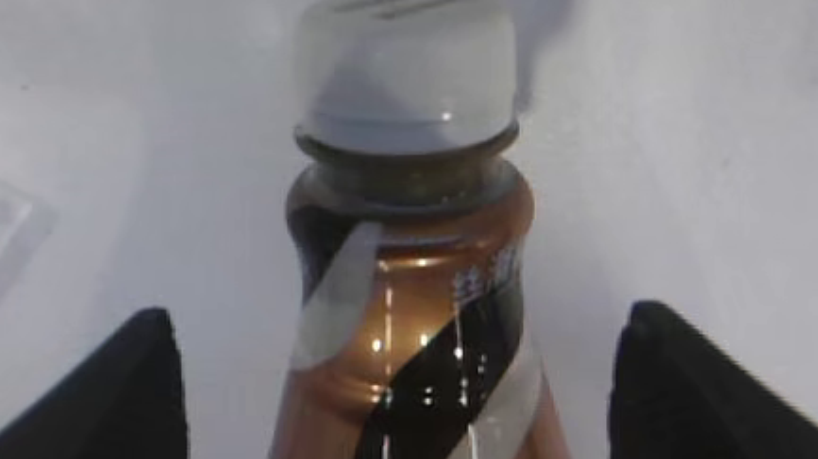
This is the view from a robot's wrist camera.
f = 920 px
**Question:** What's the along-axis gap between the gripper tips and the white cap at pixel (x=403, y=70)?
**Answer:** 0.6 in.

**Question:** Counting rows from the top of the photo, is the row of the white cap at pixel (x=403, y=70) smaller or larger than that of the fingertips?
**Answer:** Smaller.

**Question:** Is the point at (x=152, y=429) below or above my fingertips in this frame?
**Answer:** Below.

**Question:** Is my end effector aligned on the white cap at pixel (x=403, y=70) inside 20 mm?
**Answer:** No.

